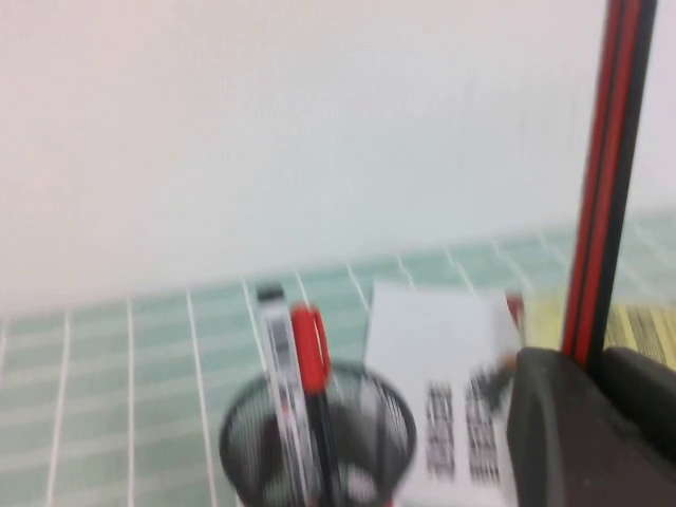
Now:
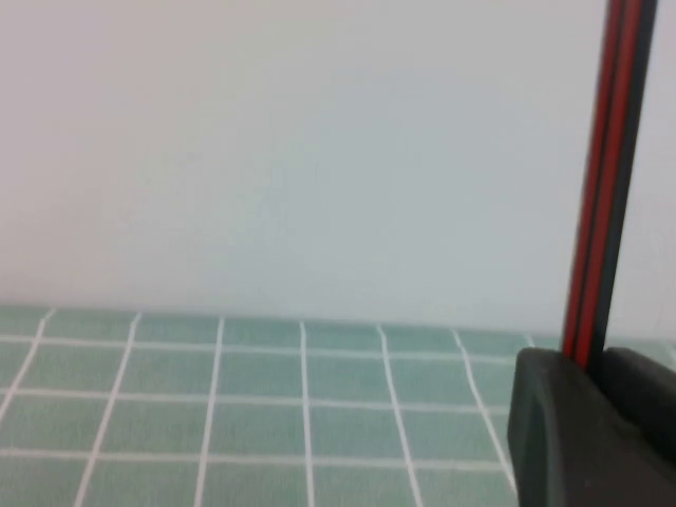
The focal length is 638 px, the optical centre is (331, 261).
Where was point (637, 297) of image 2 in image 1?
[423, 229]
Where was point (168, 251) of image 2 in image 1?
[80, 266]
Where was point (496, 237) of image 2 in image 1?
[312, 209]
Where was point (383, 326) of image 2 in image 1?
[251, 286]
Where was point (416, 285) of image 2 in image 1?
[266, 253]
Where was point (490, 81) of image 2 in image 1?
[274, 110]
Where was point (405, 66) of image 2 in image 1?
[213, 111]
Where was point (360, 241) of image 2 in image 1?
[217, 231]
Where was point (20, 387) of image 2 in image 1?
out of view
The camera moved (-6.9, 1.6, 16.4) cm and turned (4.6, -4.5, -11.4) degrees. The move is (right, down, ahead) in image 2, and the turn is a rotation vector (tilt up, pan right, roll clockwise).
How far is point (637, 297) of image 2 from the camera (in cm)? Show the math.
Same point in image 1: (423, 229)
Lens distortion: small
Corrected for the turn = (423, 229) rotated by (-4.6, 4.5, 11.4) degrees = (474, 304)
Parallax in x = 474 - 637 = -163 px
Pixels from centre = 474 - 331 = 143 px
Depth = (focal length · move right - pixels from centre · move ahead) / parallax = (638 · (-6.9) - 143 · 16.4) / (-163) = (-4402.2 - 2345.2) / (-163) = -6747.4 / (-163) = 41.4 cm
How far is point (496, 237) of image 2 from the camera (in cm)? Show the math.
Same point in image 1: (312, 209)
Lens distortion: small
Corrected for the turn = (312, 209) rotated by (-4.6, 4.5, 11.4) degrees = (367, 262)
Parallax in x = 367 - 496 = -129 px
Pixels from centre = 367 - 331 = 36 px
Depth = (focal length · move right - pixels from centre · move ahead) / parallax = (638 · (-6.9) - 36 · 16.4) / (-129) = (-4402.2 - 590.4) / (-129) = -4992.6 / (-129) = 38.7 cm
